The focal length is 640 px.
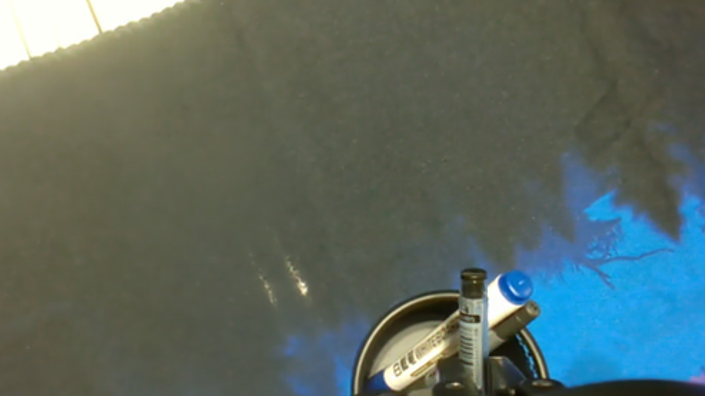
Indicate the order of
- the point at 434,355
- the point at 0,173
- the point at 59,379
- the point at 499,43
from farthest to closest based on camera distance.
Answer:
the point at 499,43, the point at 0,173, the point at 59,379, the point at 434,355

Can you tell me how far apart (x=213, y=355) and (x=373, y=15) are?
0.786ft

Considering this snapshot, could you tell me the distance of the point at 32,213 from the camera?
1.294ft

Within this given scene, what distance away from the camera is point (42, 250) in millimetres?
390

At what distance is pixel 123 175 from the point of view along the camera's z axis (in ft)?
1.318

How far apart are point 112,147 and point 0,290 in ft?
0.346

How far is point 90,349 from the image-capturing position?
1.242 ft

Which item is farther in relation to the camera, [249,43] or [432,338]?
[249,43]

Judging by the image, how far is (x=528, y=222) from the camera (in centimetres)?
40.5

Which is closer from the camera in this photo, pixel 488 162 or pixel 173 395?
pixel 173 395

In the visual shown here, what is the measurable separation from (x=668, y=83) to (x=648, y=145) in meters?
0.046

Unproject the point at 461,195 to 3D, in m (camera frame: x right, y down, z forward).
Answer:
(0.069, -0.002, 0.407)

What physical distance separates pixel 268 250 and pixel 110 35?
17.2 cm

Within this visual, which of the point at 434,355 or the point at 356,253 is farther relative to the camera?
the point at 356,253

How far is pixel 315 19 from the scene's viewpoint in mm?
430

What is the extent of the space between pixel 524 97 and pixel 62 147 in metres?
0.293

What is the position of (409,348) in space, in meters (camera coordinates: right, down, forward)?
(0.029, 0.077, 0.328)

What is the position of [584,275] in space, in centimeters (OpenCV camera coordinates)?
(14.4, 4.8, 39.9)

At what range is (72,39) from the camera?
420mm

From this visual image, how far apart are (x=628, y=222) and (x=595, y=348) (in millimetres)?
83

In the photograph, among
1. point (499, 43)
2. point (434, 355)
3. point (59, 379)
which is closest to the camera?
point (434, 355)

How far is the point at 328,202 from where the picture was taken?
1.321ft

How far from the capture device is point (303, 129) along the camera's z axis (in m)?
0.413
